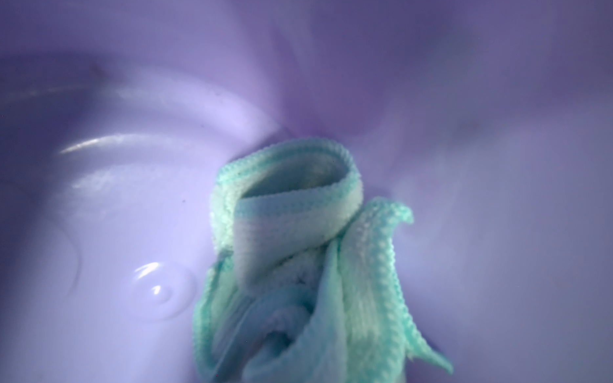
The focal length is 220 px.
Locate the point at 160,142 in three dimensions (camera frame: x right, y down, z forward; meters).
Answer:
(-0.045, -0.014, 0.069)

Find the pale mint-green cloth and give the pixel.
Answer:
(302, 232)

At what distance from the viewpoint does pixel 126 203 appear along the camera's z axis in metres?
0.072

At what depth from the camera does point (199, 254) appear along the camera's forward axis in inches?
3.30

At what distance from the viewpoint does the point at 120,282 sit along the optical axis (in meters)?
0.079

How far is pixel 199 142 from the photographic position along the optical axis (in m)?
0.071

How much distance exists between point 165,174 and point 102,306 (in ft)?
0.162

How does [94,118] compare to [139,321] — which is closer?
[94,118]

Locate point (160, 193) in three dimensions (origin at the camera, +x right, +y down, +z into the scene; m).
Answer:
(-0.048, 0.001, 0.074)

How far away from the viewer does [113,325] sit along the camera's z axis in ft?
0.265

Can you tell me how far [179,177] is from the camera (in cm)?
7.4

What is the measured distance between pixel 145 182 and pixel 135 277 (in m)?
0.033

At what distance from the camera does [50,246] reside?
0.069 meters

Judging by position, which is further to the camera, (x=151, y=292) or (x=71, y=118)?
(x=151, y=292)

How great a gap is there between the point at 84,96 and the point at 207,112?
3.0 centimetres

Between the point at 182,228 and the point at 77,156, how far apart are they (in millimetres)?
34

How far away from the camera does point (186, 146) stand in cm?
7.1
